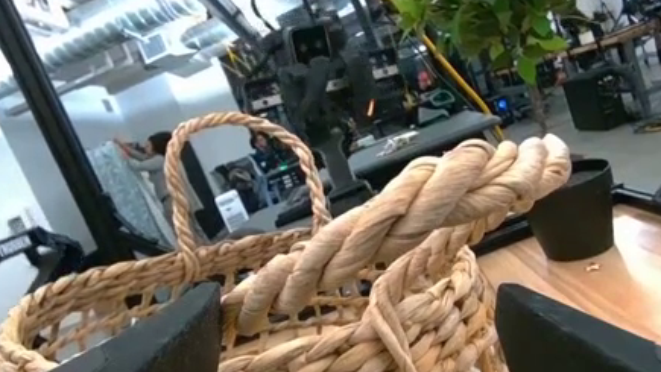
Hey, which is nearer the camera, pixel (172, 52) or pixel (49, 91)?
pixel (49, 91)
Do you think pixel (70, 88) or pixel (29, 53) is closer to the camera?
pixel (29, 53)
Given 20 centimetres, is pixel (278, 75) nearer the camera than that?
no
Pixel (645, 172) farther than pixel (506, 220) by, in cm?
252.1 centimetres
